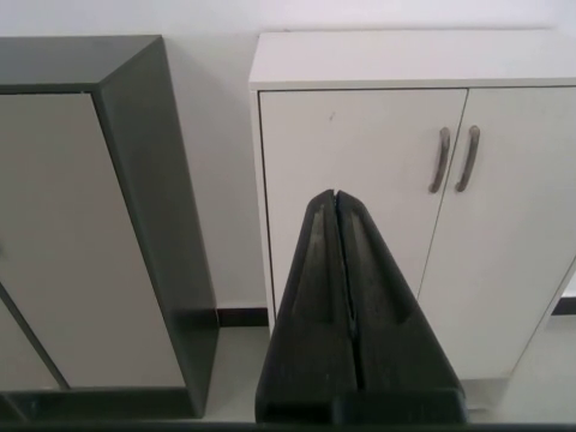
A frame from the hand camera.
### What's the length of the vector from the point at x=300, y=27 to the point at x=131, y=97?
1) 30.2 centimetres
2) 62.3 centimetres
1

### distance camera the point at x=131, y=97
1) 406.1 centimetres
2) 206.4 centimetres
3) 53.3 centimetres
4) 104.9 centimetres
3

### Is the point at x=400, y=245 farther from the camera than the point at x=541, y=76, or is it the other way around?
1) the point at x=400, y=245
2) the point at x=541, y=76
1

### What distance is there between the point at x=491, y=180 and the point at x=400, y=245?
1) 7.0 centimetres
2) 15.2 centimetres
2

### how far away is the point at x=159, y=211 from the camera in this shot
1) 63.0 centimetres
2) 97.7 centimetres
1

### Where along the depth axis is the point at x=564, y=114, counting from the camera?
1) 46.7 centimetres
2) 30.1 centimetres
1

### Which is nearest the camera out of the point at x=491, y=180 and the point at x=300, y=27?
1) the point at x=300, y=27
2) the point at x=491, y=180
2

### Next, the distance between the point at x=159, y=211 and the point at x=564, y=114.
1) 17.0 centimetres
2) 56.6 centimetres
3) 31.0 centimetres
2

